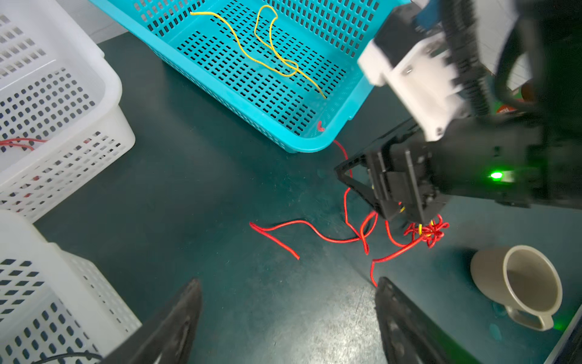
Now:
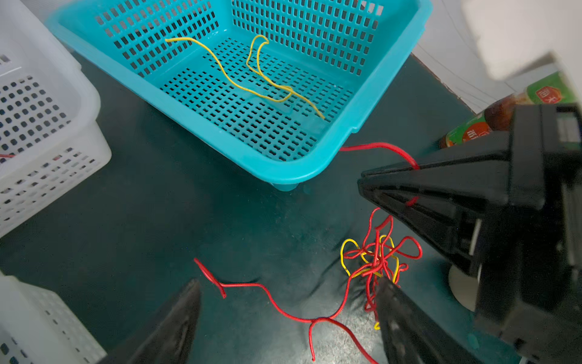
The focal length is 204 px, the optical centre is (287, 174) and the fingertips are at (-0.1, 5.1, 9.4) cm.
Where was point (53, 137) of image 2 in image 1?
[82, 121]
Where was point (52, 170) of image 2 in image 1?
[84, 153]
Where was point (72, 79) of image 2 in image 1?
[97, 67]
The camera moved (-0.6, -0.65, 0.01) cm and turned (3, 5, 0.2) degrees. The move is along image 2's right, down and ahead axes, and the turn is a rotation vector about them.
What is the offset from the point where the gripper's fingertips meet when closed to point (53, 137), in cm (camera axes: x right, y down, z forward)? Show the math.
Same point in image 1: (82, 121)
Lens distortion: small
Corrected for the turn = (82, 121) rotated by (-3, -5, -0.2) degrees = (46, 128)
Shift in y = 128 − 137 = -9 px, too small to triangulate
Depth ≈ 16.8 cm
Right of the camera ≈ -19.3 cm
Down from the camera ≈ -2.8 cm
From the fingertips = (right, down, depth) − fingertips = (-19.3, -2.8, 16.8) − (-0.1, 5.1, 9.4) = (-19.2, -7.9, 7.4) cm
Would the fingertips close on that exact spot? no
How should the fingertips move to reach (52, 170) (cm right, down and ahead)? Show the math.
Same point in image 1: (84, 153)
Lens distortion: small
Corrected for the turn = (84, 153) rotated by (-3, -5, -0.2) degrees = (46, 163)
Shift in y = 163 − 170 = -7 px, too small to triangulate
Depth ≈ 20.0 cm
Right of the camera = (x − centre x) × depth / focal length = (52 − 287) × 20.0 / 204 = -23.0 cm
Down from the camera = (y − centre y) × depth / focal length = (170 − 174) × 20.0 / 204 = -0.4 cm
From the fingertips = (right, down, depth) − fingertips = (-23.0, -0.4, 20.0) − (-0.1, 5.1, 9.4) = (-22.9, -5.5, 10.6) cm
Would the fingertips close on that exact spot? no
